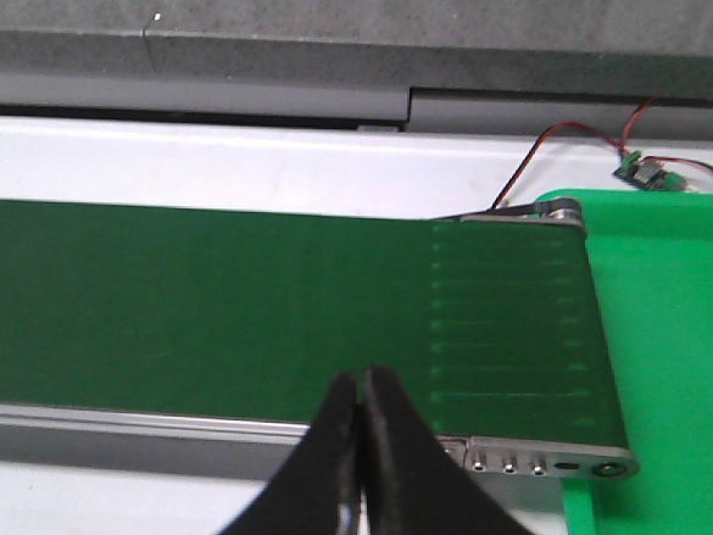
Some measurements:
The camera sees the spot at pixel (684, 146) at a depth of 54.1 cm.
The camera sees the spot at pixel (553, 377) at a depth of 31.4 cm.
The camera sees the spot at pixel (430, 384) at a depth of 31.4 cm.
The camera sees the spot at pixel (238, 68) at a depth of 51.7 cm.
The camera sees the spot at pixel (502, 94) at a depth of 53.1 cm.
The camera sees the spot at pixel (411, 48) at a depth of 48.8 cm.
